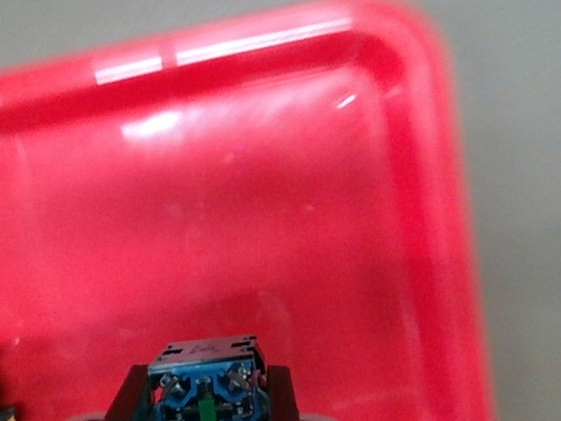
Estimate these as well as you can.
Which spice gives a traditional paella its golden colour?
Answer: Saffron
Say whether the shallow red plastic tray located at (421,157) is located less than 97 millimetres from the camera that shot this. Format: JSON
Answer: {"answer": false}
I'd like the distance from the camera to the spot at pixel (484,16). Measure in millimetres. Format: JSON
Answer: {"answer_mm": 229}
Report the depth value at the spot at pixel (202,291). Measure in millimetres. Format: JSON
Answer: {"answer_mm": 239}
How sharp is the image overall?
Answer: Rather soft and slightly blurry
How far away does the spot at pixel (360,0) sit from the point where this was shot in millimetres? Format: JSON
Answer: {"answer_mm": 198}
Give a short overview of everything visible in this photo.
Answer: A shiny red plastic tray with a rounded corner fills most of the view, resting on a plain grey surface. At the bottom edge is a small blue and metallic part with a bit of green, with dark blocks on either side of it. A sliver of something dark shows at the lower left edge.
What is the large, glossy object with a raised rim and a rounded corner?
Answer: It is a red plastic tray.
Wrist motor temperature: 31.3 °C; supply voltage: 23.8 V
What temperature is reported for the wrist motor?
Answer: 31.3 °C
